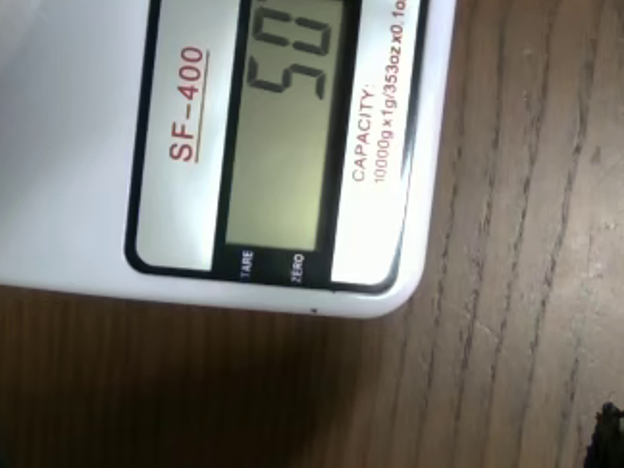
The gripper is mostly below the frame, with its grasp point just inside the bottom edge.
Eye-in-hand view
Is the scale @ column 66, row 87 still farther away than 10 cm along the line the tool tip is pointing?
no
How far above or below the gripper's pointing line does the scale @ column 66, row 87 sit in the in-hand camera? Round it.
up 4 cm
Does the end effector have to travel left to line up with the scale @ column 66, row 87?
yes
